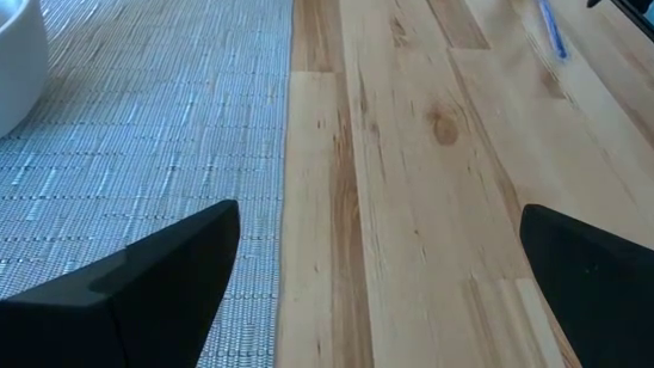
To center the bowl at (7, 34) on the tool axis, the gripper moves 17.2 cm left and 4.8 cm up.
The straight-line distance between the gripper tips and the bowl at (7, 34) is 20.0 cm.
